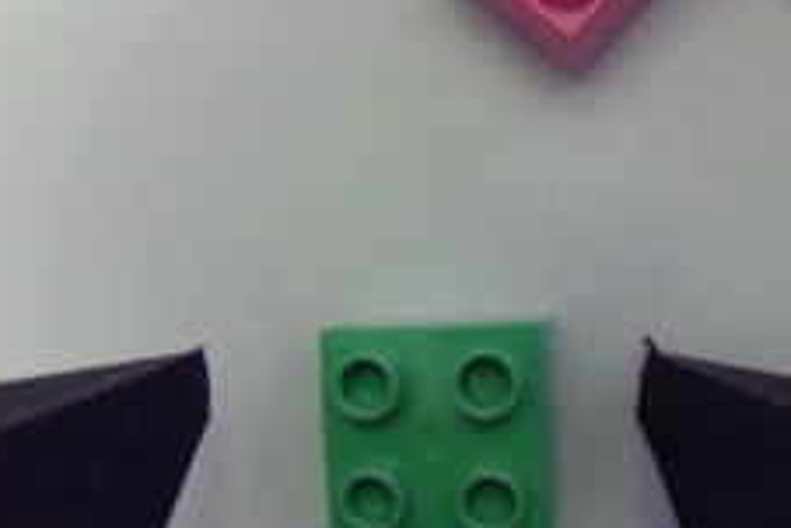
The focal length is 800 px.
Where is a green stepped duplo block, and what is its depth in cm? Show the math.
Position in the image: (435, 386)
Edges: (327, 433), (547, 433)
Span in pixels = 547 - 327 = 220 px
Real span ≈ 3.0 cm
Depth = focal length * real span / span in pixels = 800 * 3.0 / 220 = 10.9 cm
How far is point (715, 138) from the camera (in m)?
0.117
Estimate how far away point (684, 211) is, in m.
0.117
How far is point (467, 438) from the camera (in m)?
0.101
